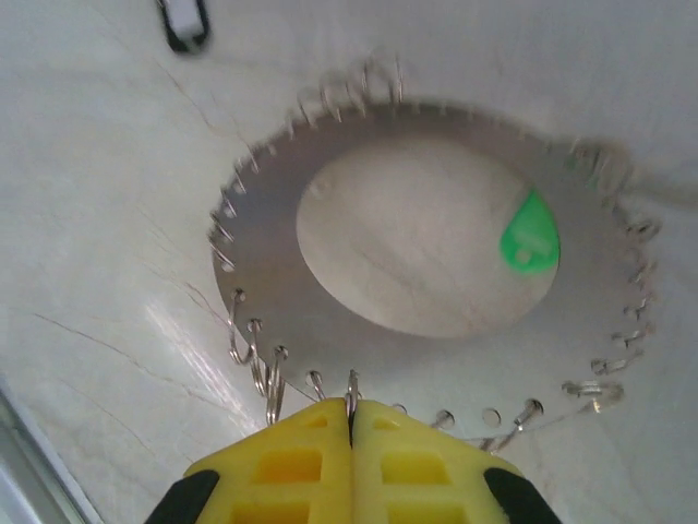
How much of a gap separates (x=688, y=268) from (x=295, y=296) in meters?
0.151

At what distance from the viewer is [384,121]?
0.187 meters

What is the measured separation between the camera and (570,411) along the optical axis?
15.4 centimetres

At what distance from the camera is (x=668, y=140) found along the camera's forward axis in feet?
0.554

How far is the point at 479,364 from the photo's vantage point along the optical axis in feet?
0.515

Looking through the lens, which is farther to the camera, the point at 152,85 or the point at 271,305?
the point at 152,85

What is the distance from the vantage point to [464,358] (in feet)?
0.520

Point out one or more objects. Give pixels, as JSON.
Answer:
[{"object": "keyring", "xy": [262, 284]}]

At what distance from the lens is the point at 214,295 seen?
0.608ft

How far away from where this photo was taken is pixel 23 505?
182 mm

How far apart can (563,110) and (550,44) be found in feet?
0.103

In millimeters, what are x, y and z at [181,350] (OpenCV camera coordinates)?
(-70, 38, 183)

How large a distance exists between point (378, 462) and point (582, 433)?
12.5 cm

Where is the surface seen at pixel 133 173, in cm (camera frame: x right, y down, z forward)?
(-9.9, -4.3, 20.1)

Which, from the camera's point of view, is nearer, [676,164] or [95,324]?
[676,164]

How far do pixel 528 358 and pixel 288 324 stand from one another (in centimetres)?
9.1

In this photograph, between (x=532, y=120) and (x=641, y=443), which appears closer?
(x=641, y=443)

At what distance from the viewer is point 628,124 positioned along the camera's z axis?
172 millimetres
